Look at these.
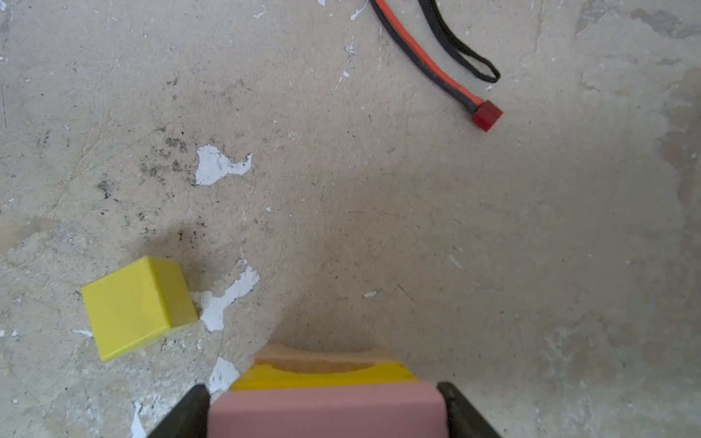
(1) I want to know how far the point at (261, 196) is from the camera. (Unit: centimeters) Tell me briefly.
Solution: Roughly 16.8 cm from the viewpoint.
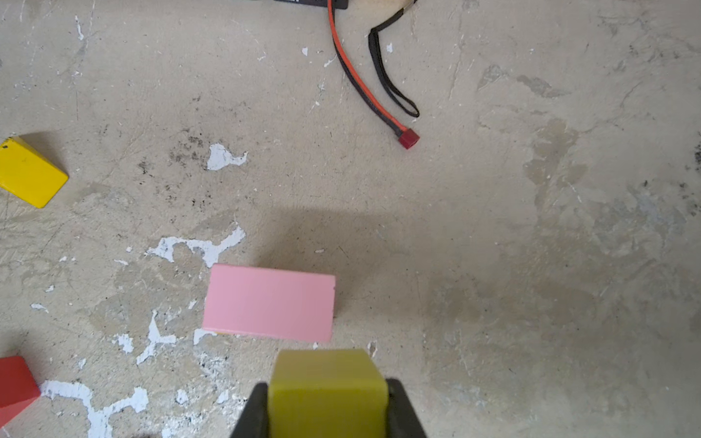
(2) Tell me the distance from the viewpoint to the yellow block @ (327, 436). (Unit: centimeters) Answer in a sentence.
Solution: That's 8.0 cm.
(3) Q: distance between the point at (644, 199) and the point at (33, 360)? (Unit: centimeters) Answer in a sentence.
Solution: I get 44.3 cm.
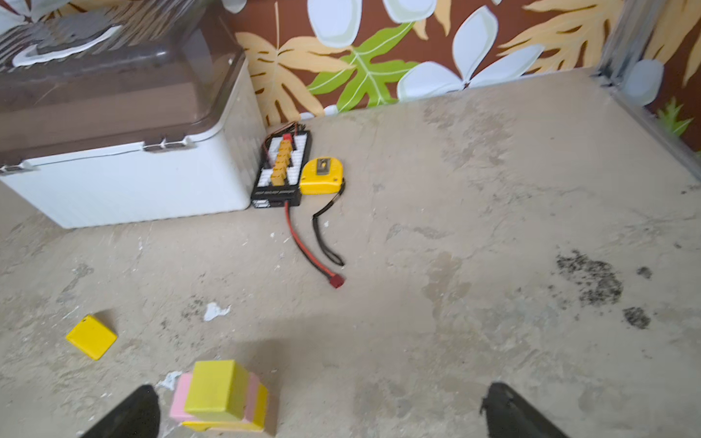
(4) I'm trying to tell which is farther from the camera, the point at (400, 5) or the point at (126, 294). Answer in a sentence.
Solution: The point at (400, 5) is the farther one.
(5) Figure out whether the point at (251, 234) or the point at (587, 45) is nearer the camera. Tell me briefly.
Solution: Looks like the point at (251, 234).
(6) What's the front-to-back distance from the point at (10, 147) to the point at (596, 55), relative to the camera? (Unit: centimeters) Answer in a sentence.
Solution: The point at (596, 55) is farther by 21.7 cm.
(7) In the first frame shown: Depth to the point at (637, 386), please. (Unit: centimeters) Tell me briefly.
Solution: Approximately 16.4 cm.
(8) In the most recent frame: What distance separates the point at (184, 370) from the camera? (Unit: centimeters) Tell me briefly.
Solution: 32.5 cm.
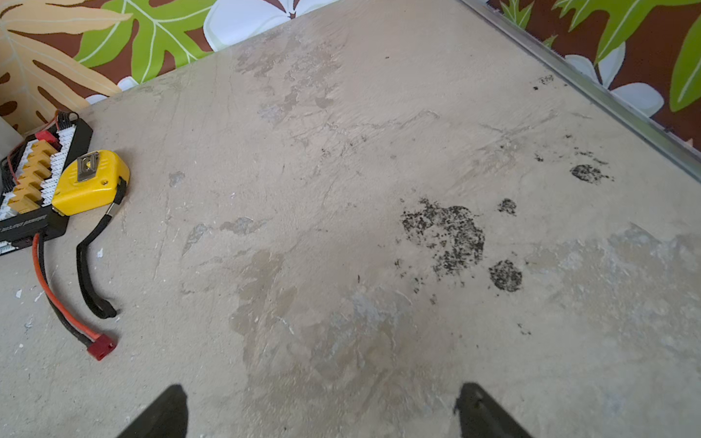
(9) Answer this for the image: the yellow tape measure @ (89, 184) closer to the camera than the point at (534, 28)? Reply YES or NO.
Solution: YES
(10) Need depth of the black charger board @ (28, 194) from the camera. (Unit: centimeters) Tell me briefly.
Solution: About 27.7 cm.
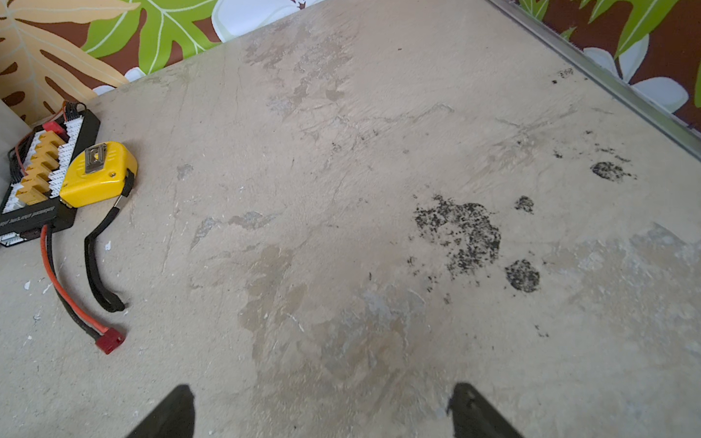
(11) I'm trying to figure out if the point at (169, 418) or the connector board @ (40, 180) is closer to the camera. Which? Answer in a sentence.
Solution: The point at (169, 418) is closest.
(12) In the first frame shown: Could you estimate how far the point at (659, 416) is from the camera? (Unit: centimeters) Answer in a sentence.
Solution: The point at (659, 416) sits about 16.2 cm away.
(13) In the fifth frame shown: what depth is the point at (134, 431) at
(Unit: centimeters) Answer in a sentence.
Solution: The point at (134, 431) sits about 7.0 cm away.
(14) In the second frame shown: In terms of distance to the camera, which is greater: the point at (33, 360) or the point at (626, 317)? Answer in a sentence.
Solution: The more distant is the point at (626, 317).
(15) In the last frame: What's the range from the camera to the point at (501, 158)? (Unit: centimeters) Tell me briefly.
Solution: Looks like 25.2 cm.
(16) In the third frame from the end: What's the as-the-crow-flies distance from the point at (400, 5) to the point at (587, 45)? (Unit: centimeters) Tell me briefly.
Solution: Approximately 31.0 cm.
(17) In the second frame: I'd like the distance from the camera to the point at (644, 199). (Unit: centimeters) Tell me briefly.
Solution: 26.7 cm or so.
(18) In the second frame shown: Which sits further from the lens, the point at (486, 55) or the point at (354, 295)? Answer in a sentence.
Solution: The point at (486, 55) is farther.
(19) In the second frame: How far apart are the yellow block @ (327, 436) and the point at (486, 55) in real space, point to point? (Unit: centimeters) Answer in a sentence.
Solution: I'd say 29.9 cm.
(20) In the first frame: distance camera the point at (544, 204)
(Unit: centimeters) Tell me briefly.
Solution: Depth: 17.7 cm.
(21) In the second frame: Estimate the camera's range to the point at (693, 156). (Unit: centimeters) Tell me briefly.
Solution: Estimated at 28.0 cm.
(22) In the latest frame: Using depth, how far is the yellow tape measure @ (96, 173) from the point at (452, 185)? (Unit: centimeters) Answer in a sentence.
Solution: The distance is about 29.9 cm.
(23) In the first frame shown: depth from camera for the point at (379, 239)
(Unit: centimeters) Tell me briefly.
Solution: Approximately 16.8 cm.
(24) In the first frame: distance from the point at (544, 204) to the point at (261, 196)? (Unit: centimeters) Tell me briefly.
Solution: Estimated: 14.5 cm.
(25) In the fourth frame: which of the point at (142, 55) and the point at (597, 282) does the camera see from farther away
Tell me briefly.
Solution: Farther: the point at (142, 55)
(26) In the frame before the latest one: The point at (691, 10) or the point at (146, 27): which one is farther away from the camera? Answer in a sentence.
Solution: That would be the point at (146, 27).
